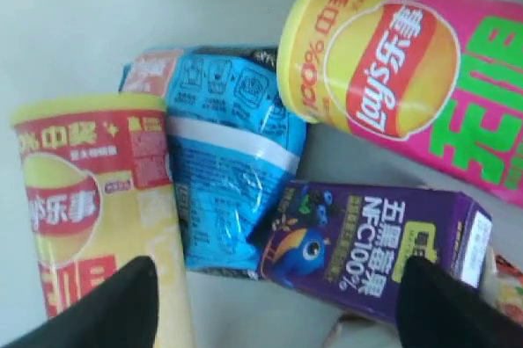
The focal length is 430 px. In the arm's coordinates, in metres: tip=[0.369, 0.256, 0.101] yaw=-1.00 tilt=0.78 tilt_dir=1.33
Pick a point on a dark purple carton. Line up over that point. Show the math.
Dark purple carton: pixel (379, 243)
Spot straight below the gripper: (350, 278)
Gap right in the image ≈ 0.010 m
Gap up in the image ≈ 0.012 m
Image right, in the arm's axes = (cos(yaw), sin(yaw)) = (cos(-1.00), sin(-1.00)) = (0.540, -0.841)
Image up, in the arm's axes = (-sin(yaw), cos(yaw)) = (0.841, 0.540)
Move = gap right × image right + gap up × image up = 0.010 × (0.540, -0.841) + 0.012 × (0.841, 0.540) = (0.015, -0.002) m
New position = tip + move = (0.369, 0.256) + (0.015, -0.002) = (0.384, 0.254) m
Distance to move = √(0.015² + (-0.002)²) = 0.015 m
Lined up before the move (within 0.02 m)? 0.015 < 0.02, so yes
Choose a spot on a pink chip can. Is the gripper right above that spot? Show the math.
Pink chip can: pixel (458, 94)
Spot straight below the gripper: (350, 278)
Gap right in the image ≈ 0.043 m
Gap up in the image ≈ 0.059 m
Image right, in the arm's axes = (cos(yaw), sin(yaw)) = (cos(-1.00), sin(-1.00)) = (0.540, -0.841)
Image up, in the arm's axes = (-sin(yaw), cos(yaw)) = (0.841, 0.540)
Move = gap right × image right + gap up × image up = 0.043 × (0.540, -0.841) + 0.059 × (0.841, 0.540) = (0.073, -0.004) m
New position = tip + move = (0.369, 0.256) + (0.073, -0.004) = (0.442, 0.252) m
Distance to move = √(0.073² + (-0.004)²) = 0.073 m
Lined up (within 0.02 m)? 0.073 ≥ 0.02, so no
